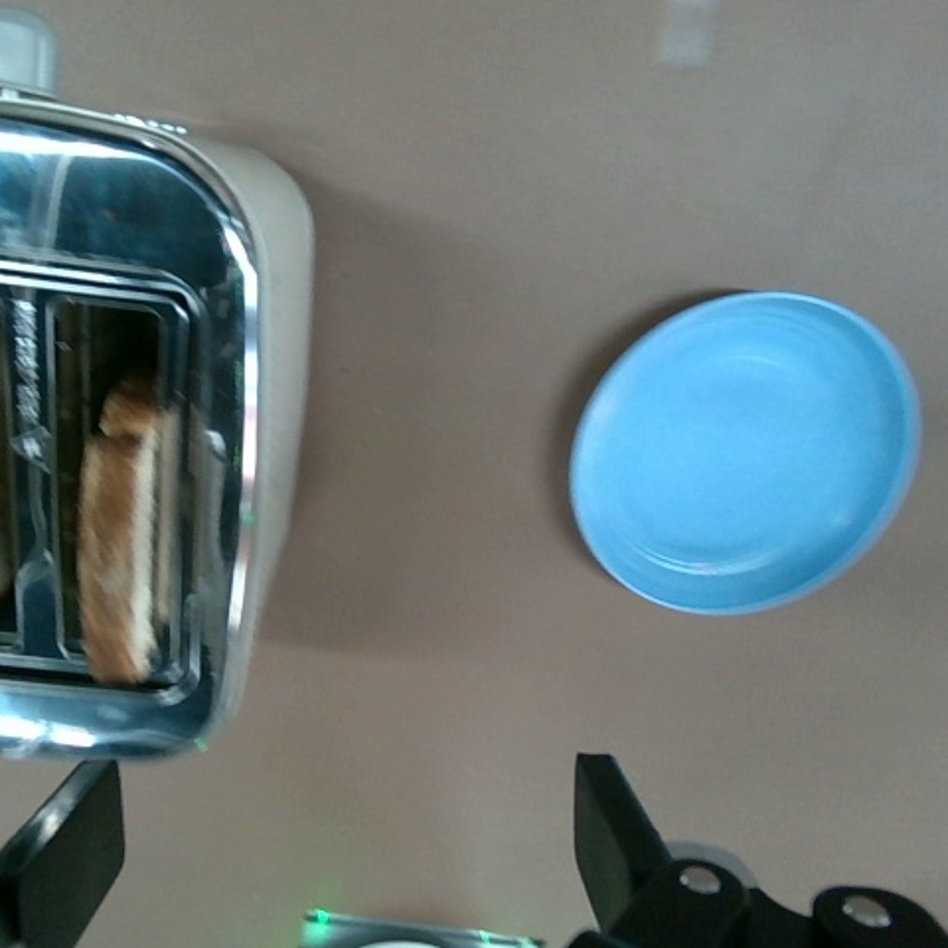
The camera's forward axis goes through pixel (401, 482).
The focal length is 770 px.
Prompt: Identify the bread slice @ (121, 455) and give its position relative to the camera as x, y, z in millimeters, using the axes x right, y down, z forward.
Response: (-88, -9, 240)

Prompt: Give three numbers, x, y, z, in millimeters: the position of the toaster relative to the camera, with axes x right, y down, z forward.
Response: (-91, -76, 235)

